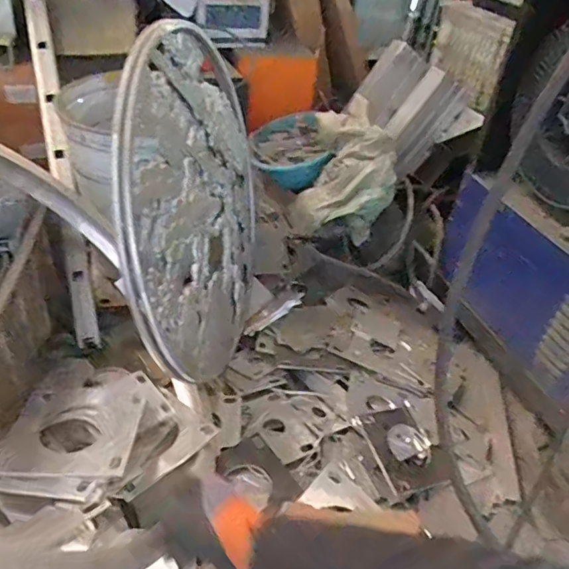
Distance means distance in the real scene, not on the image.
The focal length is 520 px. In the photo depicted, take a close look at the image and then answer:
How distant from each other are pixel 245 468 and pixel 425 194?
32.76 inches

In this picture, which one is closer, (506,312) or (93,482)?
(93,482)

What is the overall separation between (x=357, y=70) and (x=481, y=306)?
3.200 ft

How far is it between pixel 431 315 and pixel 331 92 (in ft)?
2.746

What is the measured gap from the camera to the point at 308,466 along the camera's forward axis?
2.700 ft

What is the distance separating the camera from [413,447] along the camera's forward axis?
0.858 meters

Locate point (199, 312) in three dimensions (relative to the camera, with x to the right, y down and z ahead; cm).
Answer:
(-13.7, 4.5, 82.8)

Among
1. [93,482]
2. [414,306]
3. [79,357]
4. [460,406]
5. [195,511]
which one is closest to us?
[93,482]

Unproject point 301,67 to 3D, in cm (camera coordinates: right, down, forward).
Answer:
(4.8, -61.6, 146.9)

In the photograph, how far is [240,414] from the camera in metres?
0.865

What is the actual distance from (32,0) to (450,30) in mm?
1068

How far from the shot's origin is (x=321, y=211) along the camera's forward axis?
42.77 inches

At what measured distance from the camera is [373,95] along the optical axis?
1.508m

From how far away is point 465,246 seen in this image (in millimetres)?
1055

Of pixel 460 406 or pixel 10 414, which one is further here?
pixel 460 406

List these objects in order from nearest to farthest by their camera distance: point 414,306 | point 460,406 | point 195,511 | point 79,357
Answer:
point 195,511, point 79,357, point 460,406, point 414,306

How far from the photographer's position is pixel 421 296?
112.7 centimetres

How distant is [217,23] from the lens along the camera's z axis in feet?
4.322

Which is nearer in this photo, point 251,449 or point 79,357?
point 251,449

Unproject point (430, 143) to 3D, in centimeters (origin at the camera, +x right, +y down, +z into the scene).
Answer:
(36.9, -35.7, 130.9)

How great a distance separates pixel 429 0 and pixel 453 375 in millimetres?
1298

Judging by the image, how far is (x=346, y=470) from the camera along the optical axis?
814 millimetres

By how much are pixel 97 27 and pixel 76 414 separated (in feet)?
2.927
